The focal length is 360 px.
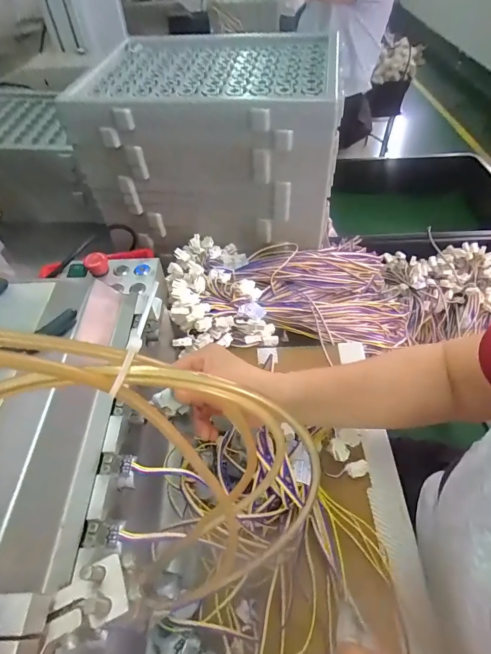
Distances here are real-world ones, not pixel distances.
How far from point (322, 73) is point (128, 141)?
1.014 ft

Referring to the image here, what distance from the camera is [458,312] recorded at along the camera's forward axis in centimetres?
83.3

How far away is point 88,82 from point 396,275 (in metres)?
0.731

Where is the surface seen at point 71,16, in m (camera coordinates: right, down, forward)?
(-0.431, -0.768, 0.894)

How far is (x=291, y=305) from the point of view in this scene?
551mm

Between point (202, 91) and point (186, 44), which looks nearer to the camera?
point (202, 91)

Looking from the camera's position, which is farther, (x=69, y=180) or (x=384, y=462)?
(x=69, y=180)

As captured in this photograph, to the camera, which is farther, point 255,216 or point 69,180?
point 69,180

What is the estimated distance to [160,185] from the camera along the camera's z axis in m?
0.593

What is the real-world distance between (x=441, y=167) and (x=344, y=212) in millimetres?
344

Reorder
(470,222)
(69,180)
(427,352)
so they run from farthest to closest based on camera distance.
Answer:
(470,222) → (69,180) → (427,352)

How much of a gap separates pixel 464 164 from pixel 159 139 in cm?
116.8

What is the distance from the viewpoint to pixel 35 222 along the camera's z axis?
2.771 feet

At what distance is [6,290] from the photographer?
340mm

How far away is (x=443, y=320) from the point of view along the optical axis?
0.856m

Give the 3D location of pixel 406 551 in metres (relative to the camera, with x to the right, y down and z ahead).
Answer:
(0.166, 0.231, 0.372)

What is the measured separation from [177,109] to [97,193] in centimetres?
21.4

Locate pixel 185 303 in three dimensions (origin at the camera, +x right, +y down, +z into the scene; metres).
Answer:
(-0.082, -0.033, 0.494)

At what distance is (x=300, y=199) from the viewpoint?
59.5 centimetres

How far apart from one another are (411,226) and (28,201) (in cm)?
132.0

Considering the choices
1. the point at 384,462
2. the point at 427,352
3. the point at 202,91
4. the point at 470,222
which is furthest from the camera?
the point at 470,222

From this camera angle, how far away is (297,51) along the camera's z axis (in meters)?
0.594

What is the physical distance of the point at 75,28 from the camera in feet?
2.992
